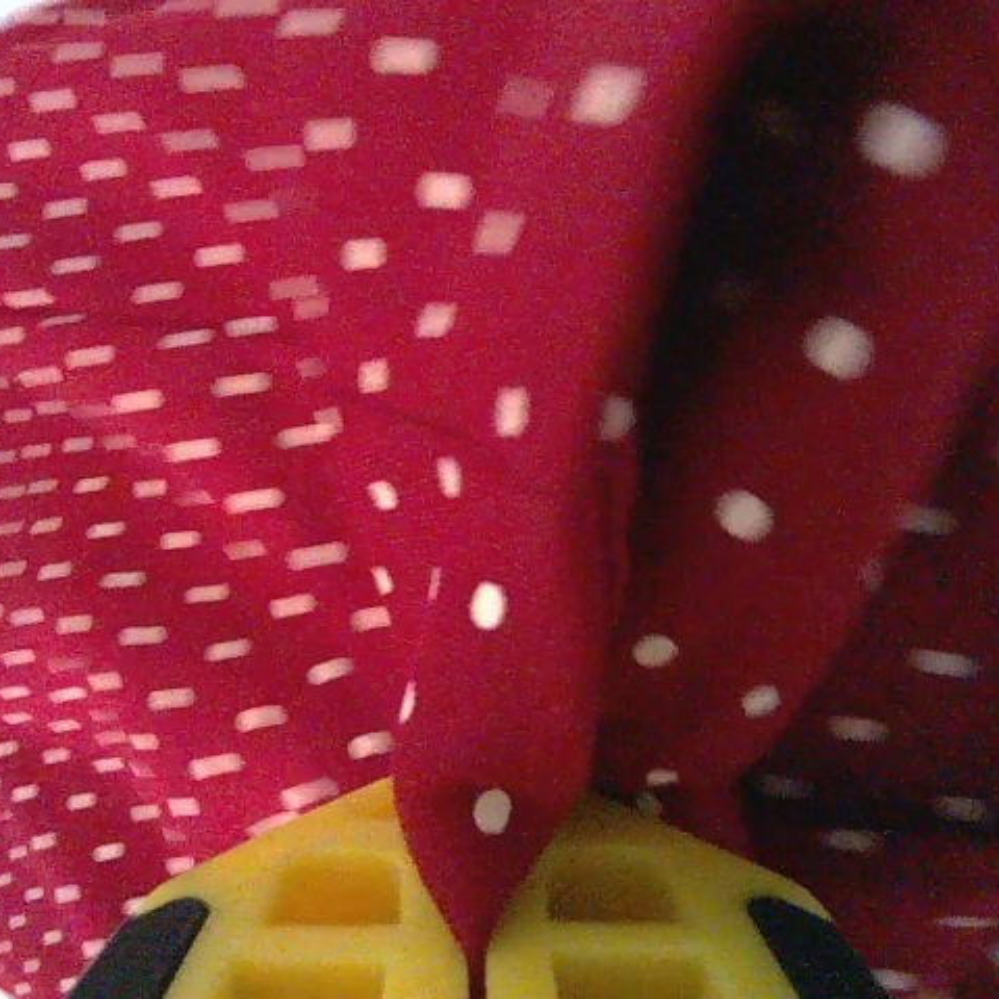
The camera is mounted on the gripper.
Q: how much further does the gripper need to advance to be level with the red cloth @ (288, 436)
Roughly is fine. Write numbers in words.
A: Seven centimetres
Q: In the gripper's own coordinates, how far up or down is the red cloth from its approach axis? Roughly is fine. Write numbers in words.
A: Up by two centimetres
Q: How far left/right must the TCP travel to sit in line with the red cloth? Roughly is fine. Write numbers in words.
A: Left by three centimetres
